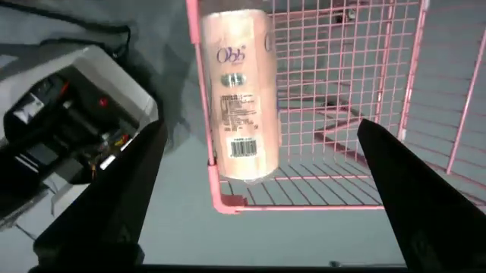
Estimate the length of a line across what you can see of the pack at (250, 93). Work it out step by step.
Real span ≈ 7.4 cm
Edges: (211, 98), (275, 91)
Span in pixels = √((275 - 211)² + (98 - 91)²) = 64 px
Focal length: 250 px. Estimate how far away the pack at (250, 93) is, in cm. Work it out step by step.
Distance = focal length · real span / span in pixels = 250 · 7.4 / 64 = 28.9 cm
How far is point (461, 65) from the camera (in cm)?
102.9
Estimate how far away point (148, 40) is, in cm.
81.4
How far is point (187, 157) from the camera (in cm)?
99.0
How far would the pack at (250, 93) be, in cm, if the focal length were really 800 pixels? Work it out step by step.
Distance = focal length · real span / span in pixels = 800 · 7.4 / 64 = 92.5 cm
